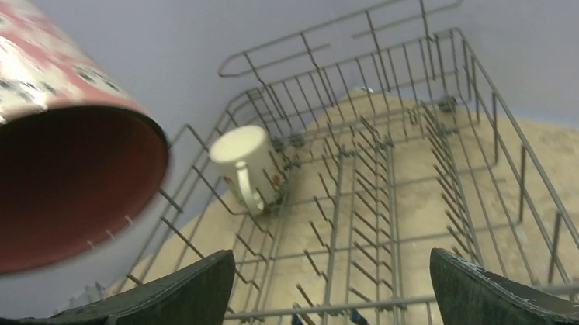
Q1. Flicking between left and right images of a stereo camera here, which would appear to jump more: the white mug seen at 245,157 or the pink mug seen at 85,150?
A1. The pink mug

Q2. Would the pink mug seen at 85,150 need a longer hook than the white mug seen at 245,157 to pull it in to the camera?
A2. No

